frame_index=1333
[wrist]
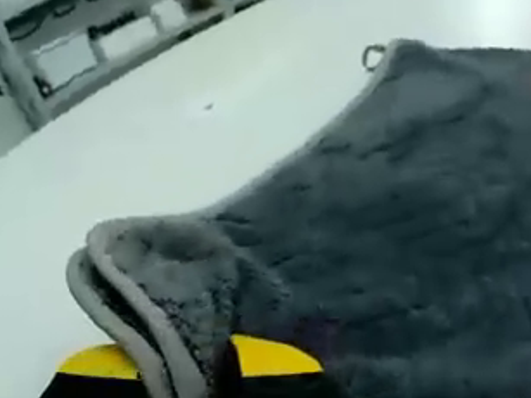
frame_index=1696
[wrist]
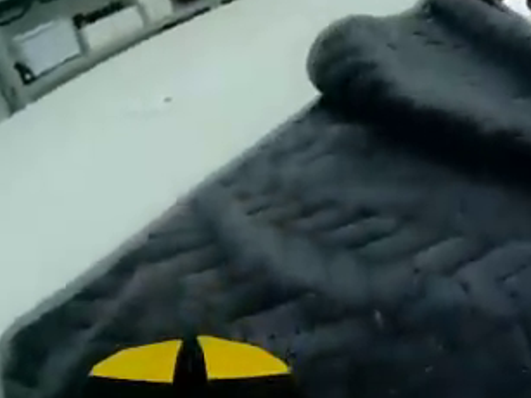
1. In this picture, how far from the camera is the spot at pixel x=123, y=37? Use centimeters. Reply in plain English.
The spot at pixel x=123, y=37 appears at a camera distance of 212.4 cm.
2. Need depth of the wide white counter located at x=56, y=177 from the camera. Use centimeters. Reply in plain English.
As far as I can tell, the wide white counter located at x=56, y=177 is 31.1 cm from the camera.
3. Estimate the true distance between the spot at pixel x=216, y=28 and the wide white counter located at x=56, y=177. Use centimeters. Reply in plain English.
Going straight from the spot at pixel x=216, y=28 to the wide white counter located at x=56, y=177 covers 51.4 cm.
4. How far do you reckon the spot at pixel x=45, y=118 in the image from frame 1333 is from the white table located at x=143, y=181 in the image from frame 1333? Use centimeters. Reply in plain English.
The distance of the spot at pixel x=45, y=118 in the image from frame 1333 from the white table located at x=143, y=181 in the image from frame 1333 is about 174.0 cm.
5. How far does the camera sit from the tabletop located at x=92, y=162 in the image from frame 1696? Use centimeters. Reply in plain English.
The tabletop located at x=92, y=162 in the image from frame 1696 has a depth from the camera of 31.4 cm.
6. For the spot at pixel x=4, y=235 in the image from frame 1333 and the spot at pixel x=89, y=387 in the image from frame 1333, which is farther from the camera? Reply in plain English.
In terms of distance to the camera, between the spot at pixel x=4, y=235 in the image from frame 1333 and the spot at pixel x=89, y=387 in the image from frame 1333 the larger belongs to the spot at pixel x=4, y=235 in the image from frame 1333.
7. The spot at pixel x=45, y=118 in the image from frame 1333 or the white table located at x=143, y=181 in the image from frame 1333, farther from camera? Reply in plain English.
Between the spot at pixel x=45, y=118 in the image from frame 1333 and the white table located at x=143, y=181 in the image from frame 1333, the more distant from the lens is the spot at pixel x=45, y=118 in the image from frame 1333.
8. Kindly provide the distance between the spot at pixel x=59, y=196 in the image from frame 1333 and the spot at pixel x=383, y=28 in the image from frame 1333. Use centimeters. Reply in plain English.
A straight line from the spot at pixel x=59, y=196 in the image from frame 1333 to the spot at pixel x=383, y=28 in the image from frame 1333 would be 47.0 cm long.
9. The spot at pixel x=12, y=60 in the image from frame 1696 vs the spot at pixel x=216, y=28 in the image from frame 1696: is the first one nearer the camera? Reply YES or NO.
NO
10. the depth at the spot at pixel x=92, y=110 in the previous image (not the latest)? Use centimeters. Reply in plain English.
The spot at pixel x=92, y=110 in the previous image (not the latest) lies at roughly 66.7 cm from the camera.
